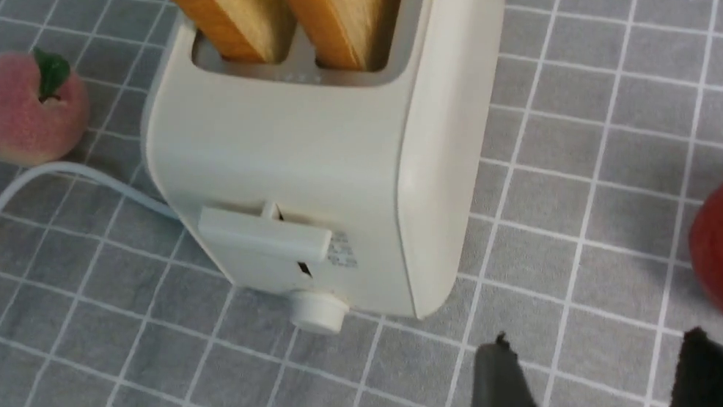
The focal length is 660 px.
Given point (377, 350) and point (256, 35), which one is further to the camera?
point (377, 350)

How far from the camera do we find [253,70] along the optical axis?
0.904ft

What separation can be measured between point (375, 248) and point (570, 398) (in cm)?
15.3

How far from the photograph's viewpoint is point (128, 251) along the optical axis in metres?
0.431

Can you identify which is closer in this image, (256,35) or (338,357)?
(256,35)

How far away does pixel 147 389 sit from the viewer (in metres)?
0.389

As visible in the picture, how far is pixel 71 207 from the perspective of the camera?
45.3 cm

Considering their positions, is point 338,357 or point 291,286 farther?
point 338,357

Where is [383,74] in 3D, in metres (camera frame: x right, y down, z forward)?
(0.009, -0.050, 0.261)

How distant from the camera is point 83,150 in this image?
0.474 meters

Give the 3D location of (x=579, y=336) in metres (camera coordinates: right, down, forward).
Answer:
(0.118, 0.072, 0.365)

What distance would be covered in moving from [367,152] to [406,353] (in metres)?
0.167

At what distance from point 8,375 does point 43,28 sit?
0.281 meters

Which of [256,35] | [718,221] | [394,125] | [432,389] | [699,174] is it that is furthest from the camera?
[699,174]

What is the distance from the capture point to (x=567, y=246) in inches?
15.29

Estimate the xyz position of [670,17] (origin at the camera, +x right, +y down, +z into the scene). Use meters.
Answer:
(0.198, -0.119, 0.443)

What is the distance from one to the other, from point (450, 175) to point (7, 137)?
0.296 meters

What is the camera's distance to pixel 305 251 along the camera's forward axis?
256 millimetres

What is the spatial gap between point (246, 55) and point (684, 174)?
265mm

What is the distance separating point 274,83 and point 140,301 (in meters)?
0.214

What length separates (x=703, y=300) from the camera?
364 millimetres

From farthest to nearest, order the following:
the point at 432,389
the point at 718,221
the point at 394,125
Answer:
the point at 432,389, the point at 718,221, the point at 394,125

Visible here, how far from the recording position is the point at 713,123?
1.334 ft
